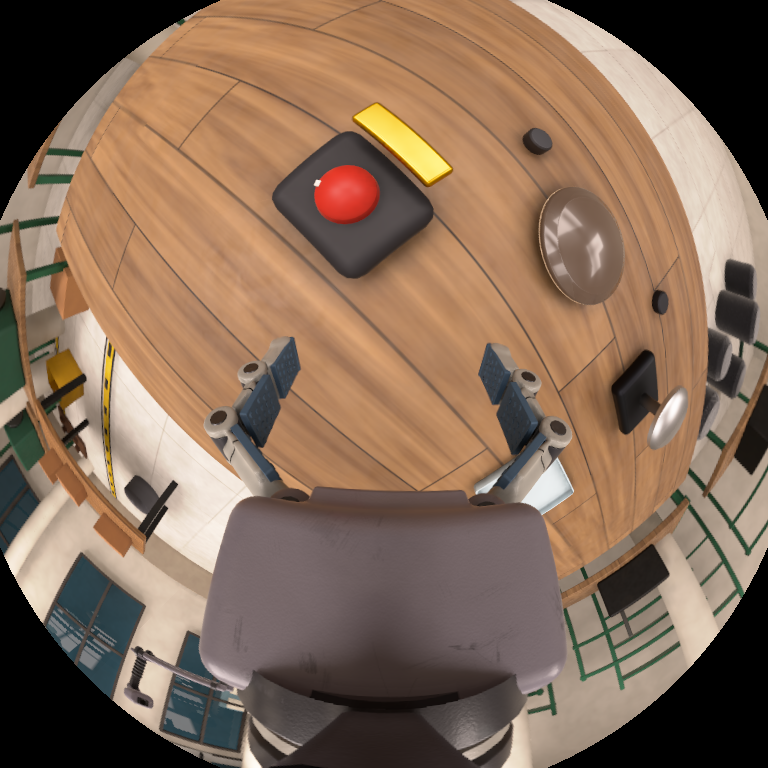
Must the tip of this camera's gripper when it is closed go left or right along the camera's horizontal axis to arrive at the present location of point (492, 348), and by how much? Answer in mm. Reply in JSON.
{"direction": "right", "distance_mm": 55}

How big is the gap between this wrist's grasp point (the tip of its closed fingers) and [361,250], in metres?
0.112

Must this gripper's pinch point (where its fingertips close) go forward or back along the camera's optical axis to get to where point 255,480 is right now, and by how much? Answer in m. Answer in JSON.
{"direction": "back", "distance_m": 0.069}

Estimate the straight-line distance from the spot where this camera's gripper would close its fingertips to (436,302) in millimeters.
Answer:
142

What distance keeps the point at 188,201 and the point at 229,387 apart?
0.872ft

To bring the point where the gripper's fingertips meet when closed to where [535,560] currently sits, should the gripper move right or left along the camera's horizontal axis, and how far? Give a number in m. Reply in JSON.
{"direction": "right", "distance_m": 0.028}

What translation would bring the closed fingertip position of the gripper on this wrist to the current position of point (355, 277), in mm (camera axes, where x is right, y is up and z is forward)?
(-29, 80, 74)

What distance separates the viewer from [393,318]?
0.856ft

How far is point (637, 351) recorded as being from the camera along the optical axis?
0.846 feet

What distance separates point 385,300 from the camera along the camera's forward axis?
0.253 meters

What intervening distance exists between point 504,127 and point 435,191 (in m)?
0.135

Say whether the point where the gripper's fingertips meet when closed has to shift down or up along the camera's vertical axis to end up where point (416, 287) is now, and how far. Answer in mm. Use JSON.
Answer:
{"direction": "up", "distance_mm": 83}

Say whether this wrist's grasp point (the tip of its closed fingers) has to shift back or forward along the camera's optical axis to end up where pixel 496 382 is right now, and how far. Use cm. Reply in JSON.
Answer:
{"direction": "back", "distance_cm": 2.0}

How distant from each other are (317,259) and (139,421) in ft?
7.812

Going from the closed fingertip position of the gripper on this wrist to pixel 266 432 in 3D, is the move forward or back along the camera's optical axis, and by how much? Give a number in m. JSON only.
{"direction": "back", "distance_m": 0.037}

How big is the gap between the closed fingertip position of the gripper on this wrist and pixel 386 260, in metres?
0.145

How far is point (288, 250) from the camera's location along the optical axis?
9.03 inches

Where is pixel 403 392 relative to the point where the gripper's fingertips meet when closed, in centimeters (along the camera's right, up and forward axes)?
(2.0, -2.7, 15.9)

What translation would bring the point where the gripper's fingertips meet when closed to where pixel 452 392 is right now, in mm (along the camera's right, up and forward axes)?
(79, -27, 158)

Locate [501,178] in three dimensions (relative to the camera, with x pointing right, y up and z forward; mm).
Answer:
(127, 221, 186)
